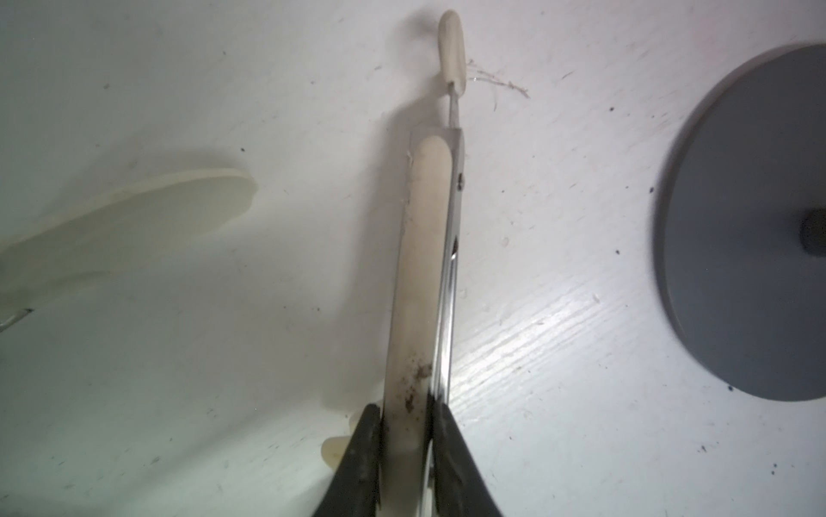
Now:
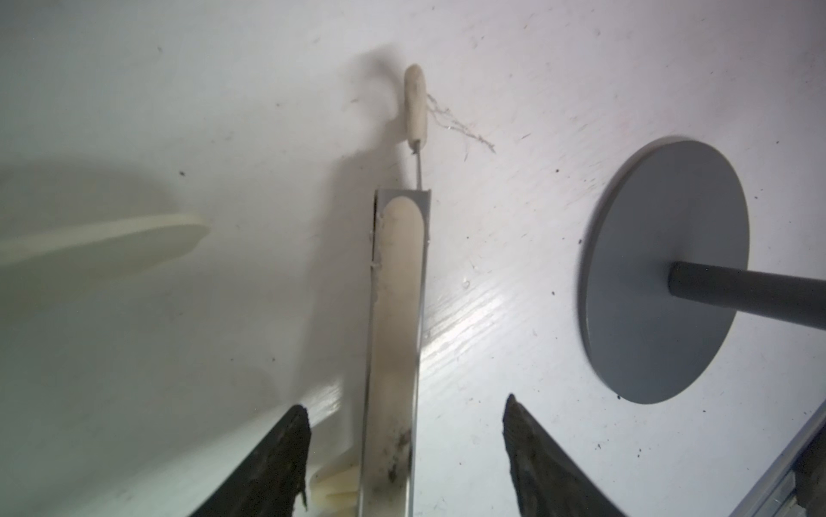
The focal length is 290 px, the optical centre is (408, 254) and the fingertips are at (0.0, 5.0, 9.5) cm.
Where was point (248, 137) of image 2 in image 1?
[290, 113]
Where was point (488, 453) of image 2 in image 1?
[545, 431]
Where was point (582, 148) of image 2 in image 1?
[646, 78]
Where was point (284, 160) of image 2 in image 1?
[320, 130]
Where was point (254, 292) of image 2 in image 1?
[300, 248]
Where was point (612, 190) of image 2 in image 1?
[696, 122]
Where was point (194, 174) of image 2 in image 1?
[251, 149]
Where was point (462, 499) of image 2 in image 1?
[515, 478]
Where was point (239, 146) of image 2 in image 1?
[285, 121]
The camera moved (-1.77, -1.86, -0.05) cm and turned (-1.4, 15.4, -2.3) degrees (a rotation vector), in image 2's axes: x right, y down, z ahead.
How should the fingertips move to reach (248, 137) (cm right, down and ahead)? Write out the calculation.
Same point in image 1: (290, 113)
Lens distortion: small
With the camera's turn undone = (290, 113) rotated by (1.4, -15.4, 2.3) degrees = (190, 72)
Parallax in y = 72 − 137 = -65 px
Pixels from centre = 72 − 254 = -182 px
Depth = (focal length × move down − pixels from centre × move ahead) ÷ parallax = (290 × (-1.86) − (-182) × (-0.05)) ÷ (-65) = (-539.4 − 9.1) ÷ (-65) = -548.5 ÷ (-65) = 8.4 cm
Right of the camera ≈ -4.7 cm
Down from the camera ≈ -3.2 cm
Offset = (right, down, depth) − fingertips = (-4.7, -3.2, 8.4) − (0.0, 5.0, 9.5) = (-4.7, -8.2, -1.1) cm
Between the fingers? no
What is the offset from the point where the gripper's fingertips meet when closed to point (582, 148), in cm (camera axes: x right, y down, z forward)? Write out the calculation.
Same point in image 1: (646, 78)
Lens distortion: small
With the camera's turn undone = (646, 78) rotated by (1.4, -15.4, 2.3) degrees = (545, 104)
Parallax in y = 104 − 148 = -44 px
Pixels from centre = 104 − 254 = -150 px
Depth = (focal length × move down − pixels from centre × move ahead) ÷ parallax = (290 × (-1.86) − (-150) × (-0.05)) ÷ (-44) = (-539.4 − 7.5) ÷ (-44) = -546.9 ÷ (-44) = 12.4 cm
Right of the camera ≈ 7.5 cm
Down from the camera ≈ -4.3 cm
Offset = (right, down, depth) − fingertips = (7.5, -4.3, 12.4) − (0.0, 5.0, 9.5) = (7.5, -9.3, 2.9) cm
Between the fingers? no
